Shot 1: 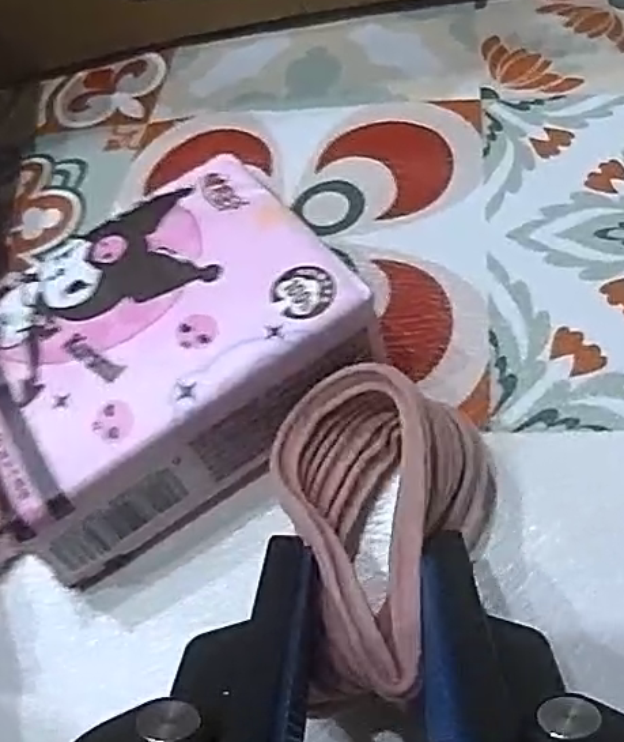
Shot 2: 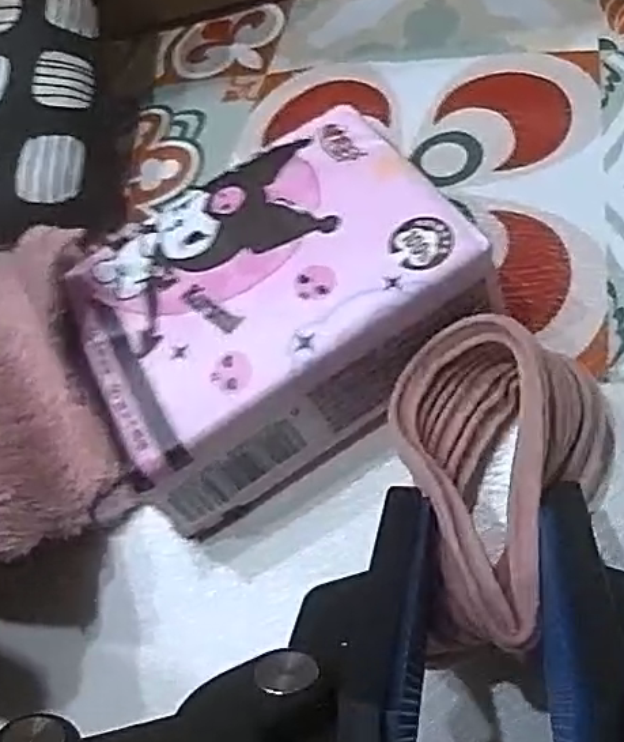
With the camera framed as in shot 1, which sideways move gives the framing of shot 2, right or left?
Left.
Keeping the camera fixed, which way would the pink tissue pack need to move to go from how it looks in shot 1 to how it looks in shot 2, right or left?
Right.
